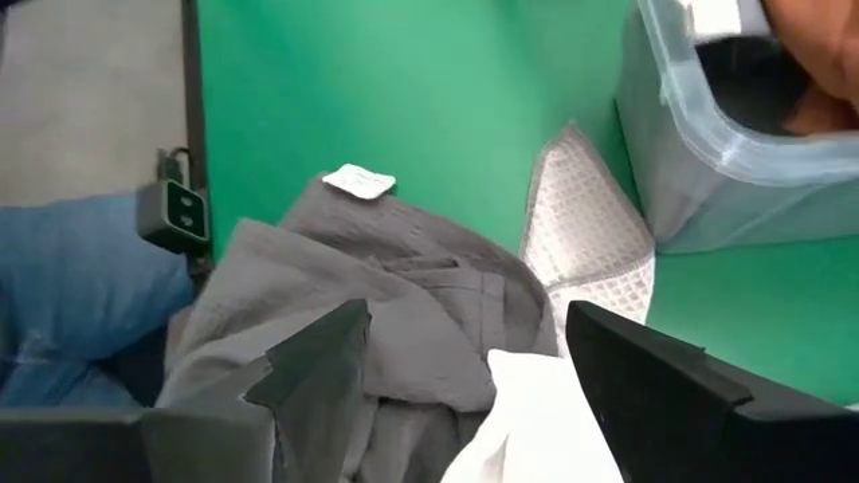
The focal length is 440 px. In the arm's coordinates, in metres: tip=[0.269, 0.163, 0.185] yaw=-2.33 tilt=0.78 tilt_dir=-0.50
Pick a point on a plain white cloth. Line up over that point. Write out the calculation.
Plain white cloth: pixel (524, 416)
Where the gripper would land: (515, 373)
Gap right in the image ~ 0.004 m
Gap up in the image ~ -0.023 m
Image right, in the arm's axes = (cos(yaw), sin(yaw)) = (cos(-2.33), sin(-2.33)) = (-0.688, -0.725)
Image up, in the arm's axes = (-sin(yaw), cos(yaw)) = (0.725, -0.688)
Move = gap right * image right + gap up * image up = 0.004 * (-0.688, -0.725) + (-0.023) * (0.725, -0.688) = (-0.019, 0.013) m
Goal = tip + move = (0.269, 0.163) + (-0.019, 0.013) = (0.250, 0.176) m
Length of the move = sqrt((-0.019)**2 + 0.013**2) = 0.023 m
Lined up before moving (within 0.02 m)? 0.023 >= 0.02, so no
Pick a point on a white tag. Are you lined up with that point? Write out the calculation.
White tag: pixel (359, 181)
Where the gripper would land: (515, 373)
Gap right in the image ~ -0.113 m
Gap up in the image ~ 0.152 m
Image right, in the arm's axes = (cos(yaw), sin(yaw)) = (cos(-2.33), sin(-2.33)) = (-0.688, -0.725)
Image up, in the arm's axes = (-sin(yaw), cos(yaw)) = (0.725, -0.688)
Move = gap right * image right + gap up * image up = -0.113 * (-0.688, -0.725) + 0.152 * (0.725, -0.688) = (0.188, -0.023) m
Goal = tip + move = (0.269, 0.163) + (0.188, -0.023) = (0.457, 0.140) m
Length of the move = sqrt(0.188**2 + (-0.023)**2) = 0.189 m
Lined up (within 0.02 m)? 0.189 >= 0.02, so no
